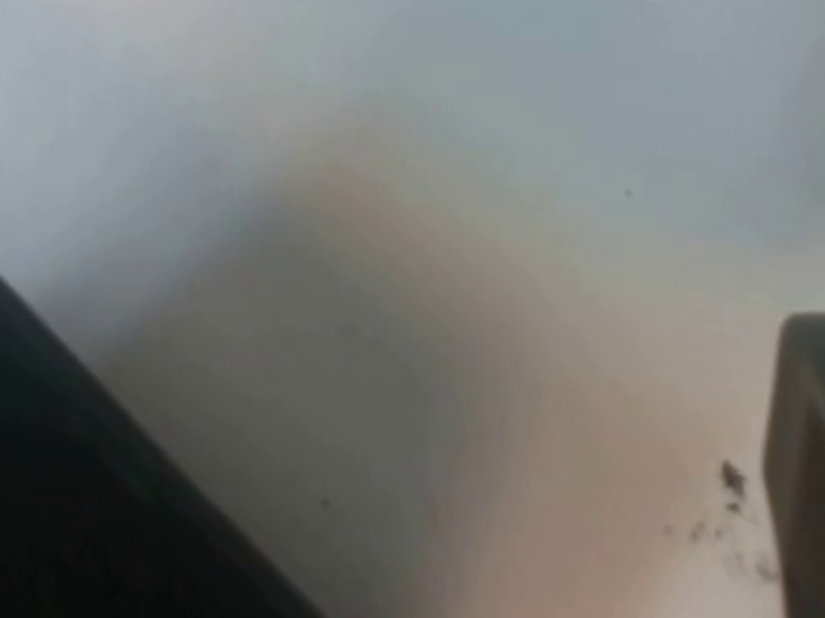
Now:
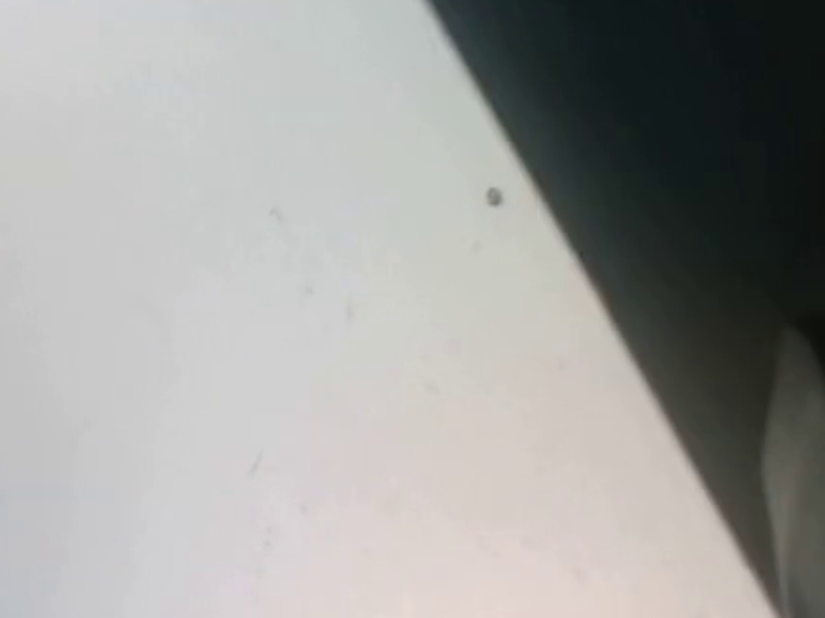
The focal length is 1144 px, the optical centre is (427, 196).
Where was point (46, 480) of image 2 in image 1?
out of view
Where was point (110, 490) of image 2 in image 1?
out of view
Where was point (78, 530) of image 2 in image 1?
out of view
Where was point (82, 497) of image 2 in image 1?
out of view
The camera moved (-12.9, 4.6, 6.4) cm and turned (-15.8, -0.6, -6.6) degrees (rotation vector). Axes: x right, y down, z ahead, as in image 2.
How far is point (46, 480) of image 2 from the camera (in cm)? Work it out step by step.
Match in image 1: out of view, so can't triangulate
Depth ≈ 27.3 cm
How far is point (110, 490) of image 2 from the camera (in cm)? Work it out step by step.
Match in image 1: out of view, so can't triangulate
Depth ≈ 26.4 cm
